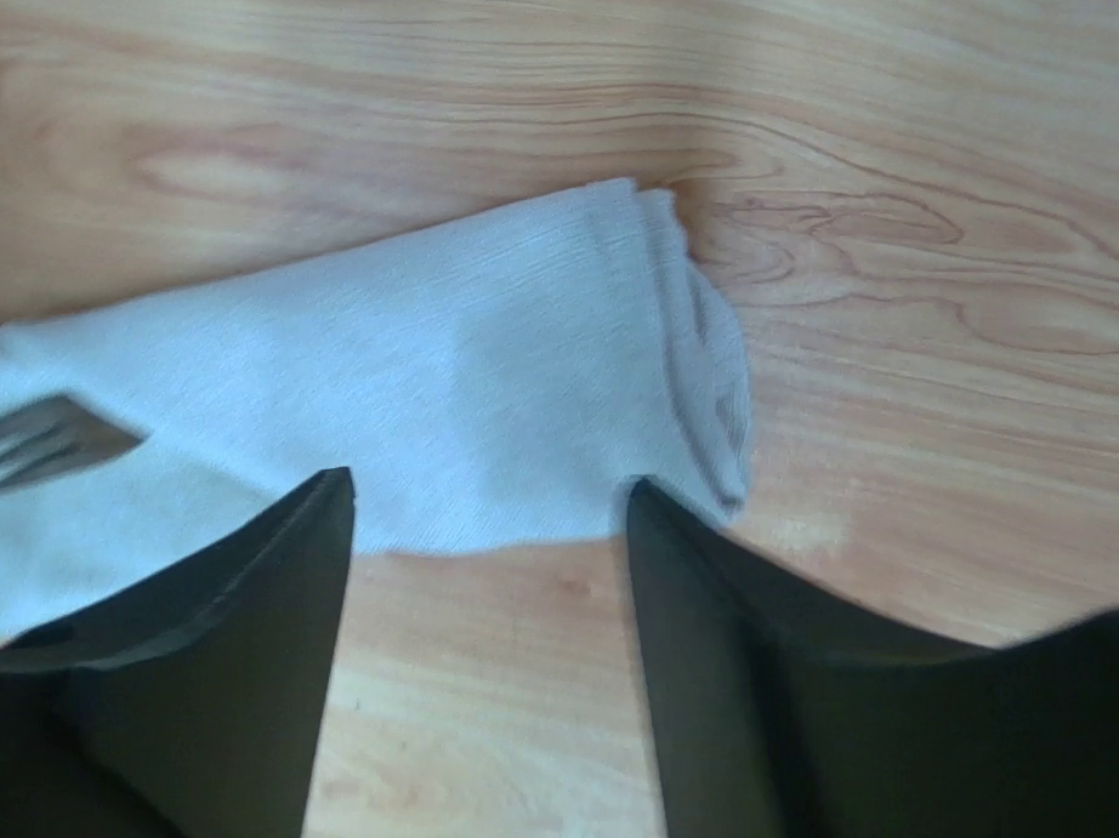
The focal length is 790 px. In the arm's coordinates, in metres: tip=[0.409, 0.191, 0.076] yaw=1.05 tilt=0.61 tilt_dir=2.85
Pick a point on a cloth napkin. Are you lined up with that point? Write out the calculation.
Cloth napkin: at (492, 357)
Where the gripper would land if lowered vertically: (510, 422)
Error right in the image ≈ -0.004 m
Error up in the image ≈ 0.016 m
Image right, in the arm's axes = (cos(yaw), sin(yaw)) = (cos(1.05), sin(1.05)) = (0.498, 0.867)
Image up, in the arm's axes = (-sin(yaw), cos(yaw)) = (-0.867, 0.498)
Move = error right × image right + error up × image up = -0.004 × (0.498, 0.867) + 0.016 × (-0.867, 0.498) = (-0.016, 0.004) m
New position = tip + move = (0.409, 0.191) + (-0.016, 0.004) = (0.393, 0.195) m
Distance to move = √((-0.016)² + 0.004²) = 0.016 m
Lined up (within 0.02 m)? 0.016 < 0.02, so yes
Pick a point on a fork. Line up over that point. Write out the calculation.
Fork: at (55, 439)
Where the gripper would land if lowered vertically: (510, 422)
Error right in the image ≈ -0.129 m
Error up in the image ≈ -0.012 m
Image right, in the arm's axes = (cos(yaw), sin(yaw)) = (cos(1.05), sin(1.05)) = (0.498, 0.867)
Image up, in the arm's axes = (-sin(yaw), cos(yaw)) = (-0.867, 0.498)
Move = error right × image right + error up × image up = -0.129 × (0.498, 0.867) + (-0.012) × (-0.867, 0.498) = (-0.054, -0.118) m
New position = tip + move = (0.409, 0.191) + (-0.054, -0.118) = (0.355, 0.073) m
Distance to move = √((-0.054)² + (-0.118)²) = 0.130 m
Already lined up (within 0.02 m)? 0.130 ≥ 0.02, so no
